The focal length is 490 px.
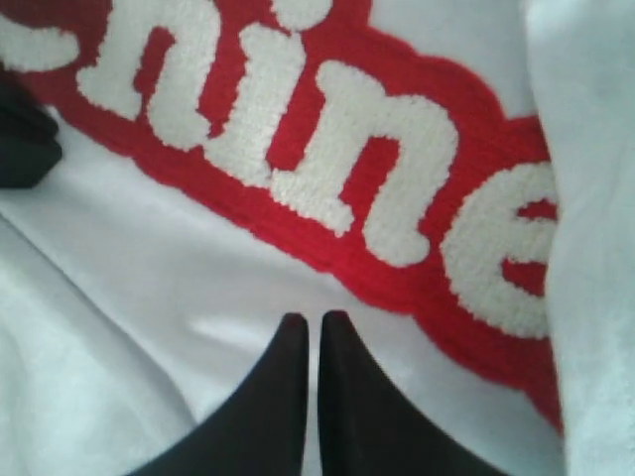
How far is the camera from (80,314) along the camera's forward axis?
0.183 metres

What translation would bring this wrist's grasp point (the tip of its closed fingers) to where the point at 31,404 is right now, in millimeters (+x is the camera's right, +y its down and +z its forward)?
(-112, 43, 75)

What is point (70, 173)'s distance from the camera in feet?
0.604

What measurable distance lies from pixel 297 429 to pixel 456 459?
0.86 inches

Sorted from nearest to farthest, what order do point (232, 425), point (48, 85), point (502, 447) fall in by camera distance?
point (232, 425)
point (502, 447)
point (48, 85)

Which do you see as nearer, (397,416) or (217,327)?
(397,416)

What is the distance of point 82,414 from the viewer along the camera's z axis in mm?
187

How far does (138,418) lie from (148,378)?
0.61 inches

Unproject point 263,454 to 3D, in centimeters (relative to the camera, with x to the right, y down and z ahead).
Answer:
(-0.7, 3.0, 6.2)

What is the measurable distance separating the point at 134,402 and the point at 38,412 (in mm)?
49

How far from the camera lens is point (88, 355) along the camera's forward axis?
0.597 feet

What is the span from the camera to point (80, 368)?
184mm

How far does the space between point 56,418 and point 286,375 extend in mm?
152

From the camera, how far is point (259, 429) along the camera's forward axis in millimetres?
69

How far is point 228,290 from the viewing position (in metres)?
0.167

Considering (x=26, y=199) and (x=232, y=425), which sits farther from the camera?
(x=26, y=199)

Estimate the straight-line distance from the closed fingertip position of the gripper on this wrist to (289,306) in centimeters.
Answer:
4.1

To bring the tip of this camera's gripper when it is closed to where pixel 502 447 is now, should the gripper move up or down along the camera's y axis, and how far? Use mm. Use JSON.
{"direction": "down", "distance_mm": 35}

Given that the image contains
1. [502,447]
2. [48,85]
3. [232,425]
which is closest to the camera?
[232,425]

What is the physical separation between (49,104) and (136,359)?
10.0cm

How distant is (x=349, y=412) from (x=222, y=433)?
1.9cm

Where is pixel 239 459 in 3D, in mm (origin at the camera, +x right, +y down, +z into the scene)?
(-9, 30, 61)

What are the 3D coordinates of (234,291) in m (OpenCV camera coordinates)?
(-0.028, 0.026, 0.167)

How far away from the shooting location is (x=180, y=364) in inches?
6.69

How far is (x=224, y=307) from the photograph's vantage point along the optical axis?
16.7 cm

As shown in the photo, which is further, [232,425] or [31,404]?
[31,404]

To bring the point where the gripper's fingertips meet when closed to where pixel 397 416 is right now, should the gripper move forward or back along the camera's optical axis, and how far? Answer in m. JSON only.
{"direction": "back", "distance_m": 0.045}
